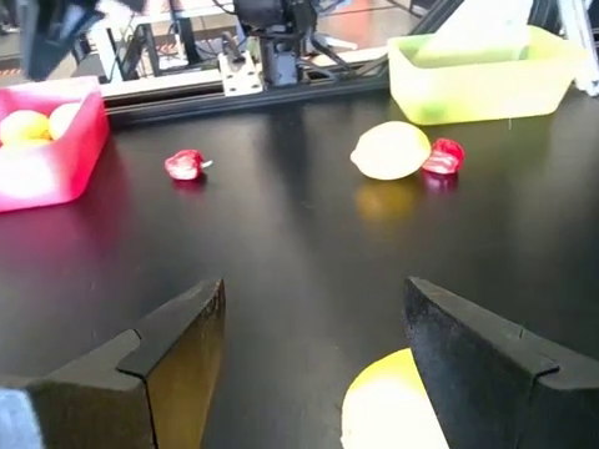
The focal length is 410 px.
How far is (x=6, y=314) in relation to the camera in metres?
0.285

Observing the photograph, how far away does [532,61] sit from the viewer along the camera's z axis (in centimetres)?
42.8

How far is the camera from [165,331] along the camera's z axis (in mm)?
70

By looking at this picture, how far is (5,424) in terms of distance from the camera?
3.4cm

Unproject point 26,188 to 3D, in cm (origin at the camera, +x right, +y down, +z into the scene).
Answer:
(-25.8, -3.4, 37.0)

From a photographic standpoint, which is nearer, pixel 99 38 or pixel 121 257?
pixel 121 257

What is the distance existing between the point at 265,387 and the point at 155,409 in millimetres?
186

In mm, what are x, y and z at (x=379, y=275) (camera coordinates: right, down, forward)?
(58, 37, 297)

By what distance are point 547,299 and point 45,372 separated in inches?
12.92

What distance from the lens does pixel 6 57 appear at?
11.491 feet

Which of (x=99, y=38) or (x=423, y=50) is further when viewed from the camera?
(x=99, y=38)

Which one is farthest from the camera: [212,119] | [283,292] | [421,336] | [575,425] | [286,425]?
[212,119]

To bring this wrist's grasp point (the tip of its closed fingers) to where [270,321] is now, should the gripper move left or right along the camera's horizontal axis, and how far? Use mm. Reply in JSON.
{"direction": "left", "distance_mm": 25}

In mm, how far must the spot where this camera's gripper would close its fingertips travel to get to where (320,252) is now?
209

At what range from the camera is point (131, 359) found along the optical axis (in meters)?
0.060

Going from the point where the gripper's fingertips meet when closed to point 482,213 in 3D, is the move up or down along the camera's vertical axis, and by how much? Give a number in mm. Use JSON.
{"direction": "up", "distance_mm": 29}

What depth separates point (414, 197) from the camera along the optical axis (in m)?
0.366

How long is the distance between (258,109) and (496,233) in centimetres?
33.7

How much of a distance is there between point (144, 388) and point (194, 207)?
33.0cm

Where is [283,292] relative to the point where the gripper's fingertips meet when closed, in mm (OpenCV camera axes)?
(-17, 29, 179)

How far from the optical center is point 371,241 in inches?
12.79

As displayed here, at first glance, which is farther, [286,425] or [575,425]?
[286,425]

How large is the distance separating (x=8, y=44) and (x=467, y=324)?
517.1 centimetres

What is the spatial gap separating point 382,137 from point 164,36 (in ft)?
7.978

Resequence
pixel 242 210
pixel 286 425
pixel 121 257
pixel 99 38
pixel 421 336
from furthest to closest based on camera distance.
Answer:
pixel 99 38, pixel 242 210, pixel 121 257, pixel 286 425, pixel 421 336

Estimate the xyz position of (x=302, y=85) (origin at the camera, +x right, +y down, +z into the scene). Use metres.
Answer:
(0.004, -0.186, 0.544)

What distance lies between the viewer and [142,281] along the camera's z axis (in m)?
0.305
